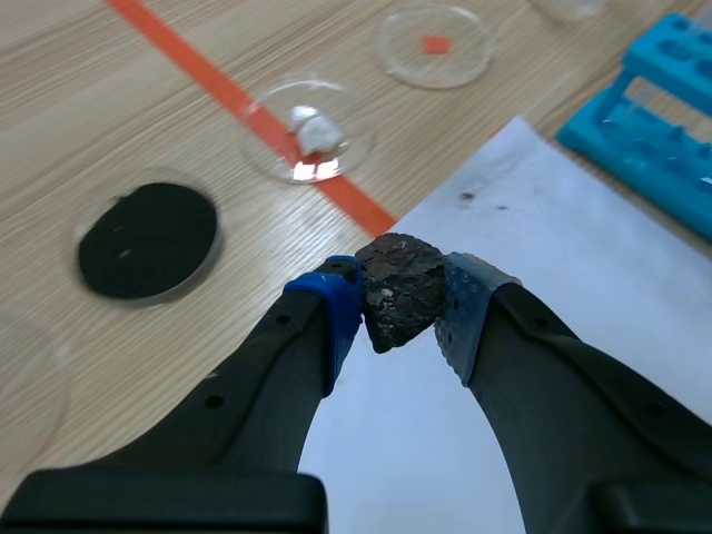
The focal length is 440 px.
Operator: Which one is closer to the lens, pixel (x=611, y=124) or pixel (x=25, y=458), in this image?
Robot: pixel (x=25, y=458)
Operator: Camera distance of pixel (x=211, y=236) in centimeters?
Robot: 25.3
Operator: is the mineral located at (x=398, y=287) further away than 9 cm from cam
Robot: Yes.
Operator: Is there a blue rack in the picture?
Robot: Yes, there is.
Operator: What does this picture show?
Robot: A gripper holds a dark, rough lump above a wooden-looking table with white paper, clear round dishes and a blue rack on it.
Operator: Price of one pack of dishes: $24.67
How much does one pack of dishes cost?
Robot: One pack of dishes costs $24.67.
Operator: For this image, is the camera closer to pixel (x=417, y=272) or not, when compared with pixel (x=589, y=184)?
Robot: Yes.
